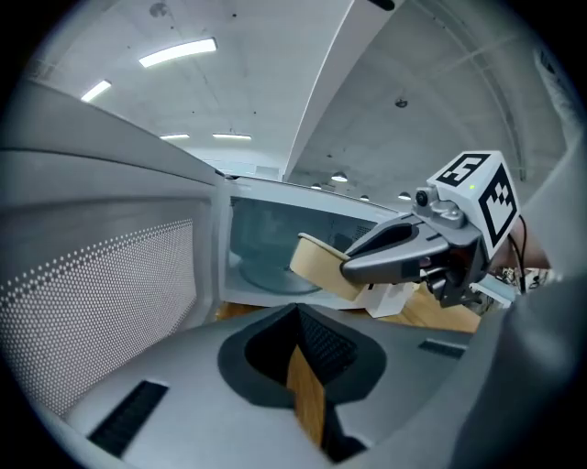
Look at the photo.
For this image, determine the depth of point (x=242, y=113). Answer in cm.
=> Roughly 318.6 centimetres
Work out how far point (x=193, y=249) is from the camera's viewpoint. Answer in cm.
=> Roughly 14.0 centimetres
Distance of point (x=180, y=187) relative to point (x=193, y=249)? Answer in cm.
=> Roughly 7.9 centimetres
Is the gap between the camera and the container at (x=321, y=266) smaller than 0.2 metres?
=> Yep
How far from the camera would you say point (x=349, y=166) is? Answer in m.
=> Roughly 5.111 metres
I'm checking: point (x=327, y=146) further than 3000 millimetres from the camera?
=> Yep
